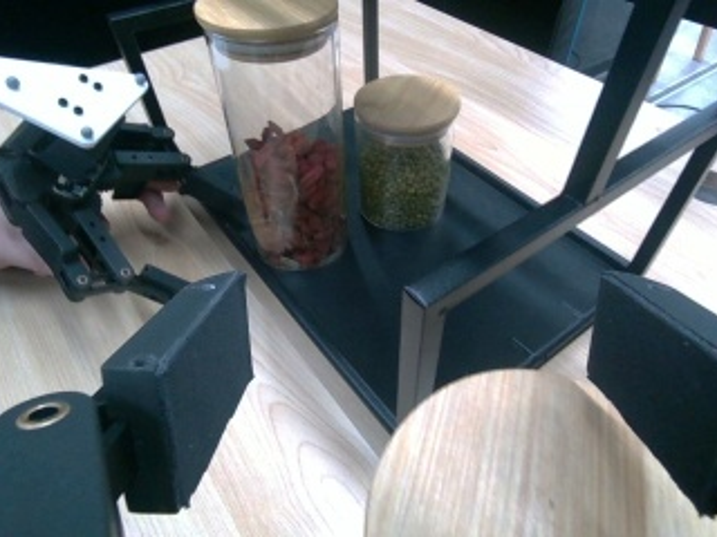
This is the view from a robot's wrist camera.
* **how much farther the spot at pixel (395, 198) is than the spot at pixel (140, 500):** 0.258 metres
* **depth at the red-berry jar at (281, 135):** 0.253 metres
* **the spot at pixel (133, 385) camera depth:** 0.065 metres
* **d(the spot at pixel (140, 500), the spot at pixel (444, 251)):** 0.282 metres
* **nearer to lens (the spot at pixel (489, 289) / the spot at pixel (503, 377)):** the spot at pixel (503, 377)
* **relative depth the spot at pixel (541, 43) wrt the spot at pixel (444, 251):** 1.158 metres
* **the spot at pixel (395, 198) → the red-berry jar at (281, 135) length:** 0.102 metres
